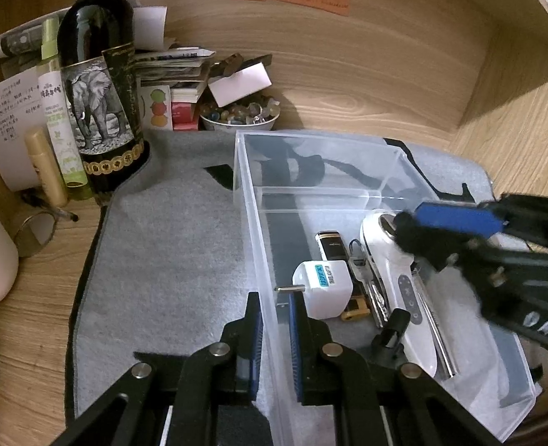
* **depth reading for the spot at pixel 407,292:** 6.9 in
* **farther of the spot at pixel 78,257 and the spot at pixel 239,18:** The spot at pixel 239,18
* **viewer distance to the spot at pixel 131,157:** 8.2 in
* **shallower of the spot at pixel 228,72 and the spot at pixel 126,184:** The spot at pixel 126,184
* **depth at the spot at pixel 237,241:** 8.5 in
